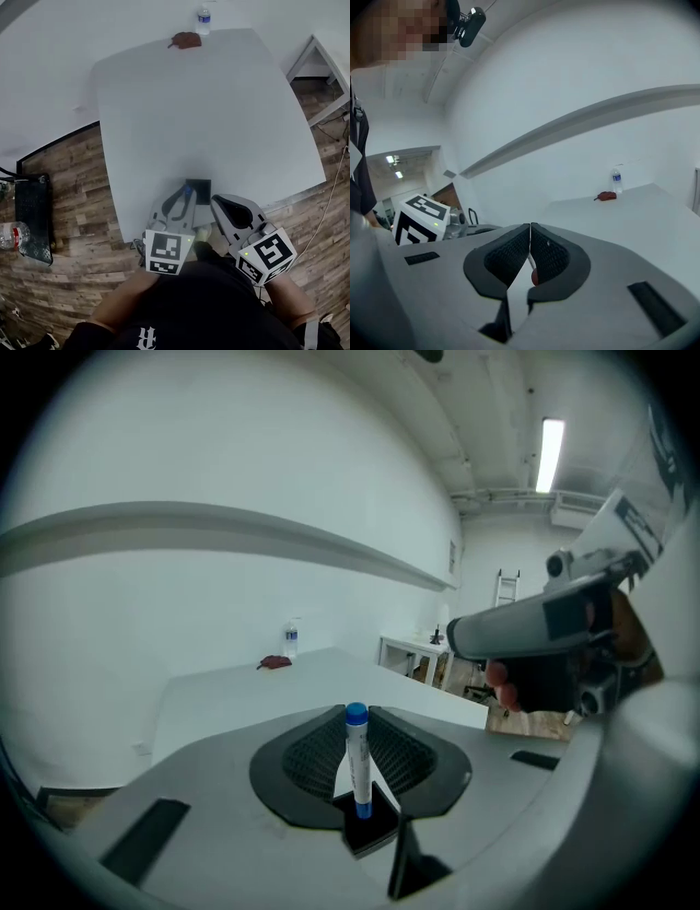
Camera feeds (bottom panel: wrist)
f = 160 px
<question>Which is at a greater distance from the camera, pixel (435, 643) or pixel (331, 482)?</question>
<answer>pixel (435, 643)</answer>
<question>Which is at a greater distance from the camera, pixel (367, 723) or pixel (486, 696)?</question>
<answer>pixel (486, 696)</answer>
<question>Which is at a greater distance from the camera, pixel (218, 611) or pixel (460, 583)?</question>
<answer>pixel (460, 583)</answer>
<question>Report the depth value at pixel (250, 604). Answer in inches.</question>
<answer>26.6 inches</answer>
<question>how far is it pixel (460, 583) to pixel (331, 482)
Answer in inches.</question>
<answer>115.3 inches</answer>
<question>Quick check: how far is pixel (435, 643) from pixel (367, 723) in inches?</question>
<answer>51.9 inches</answer>
